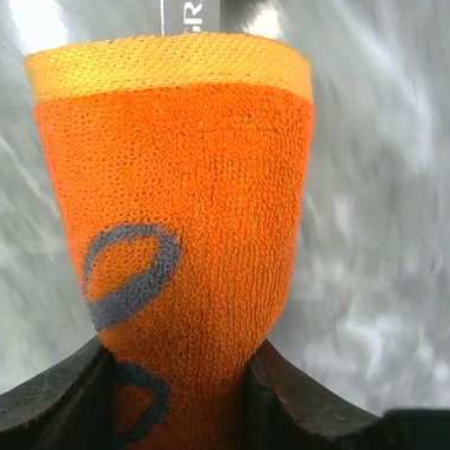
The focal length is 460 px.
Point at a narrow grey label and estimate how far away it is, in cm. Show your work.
Location: (188, 12)
Endpoints: (161, 13), (220, 13)
Apparent span = 220 - 161 = 59 px
Actual span ≈ 1.5 cm
Distance = focal length * actual span / apparent span = 460 * 1.5 / 59 = 11.7 cm
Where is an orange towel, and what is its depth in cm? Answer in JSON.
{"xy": [175, 138], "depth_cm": 9.0}
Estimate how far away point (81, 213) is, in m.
0.097
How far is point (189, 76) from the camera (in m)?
0.087
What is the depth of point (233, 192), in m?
0.095
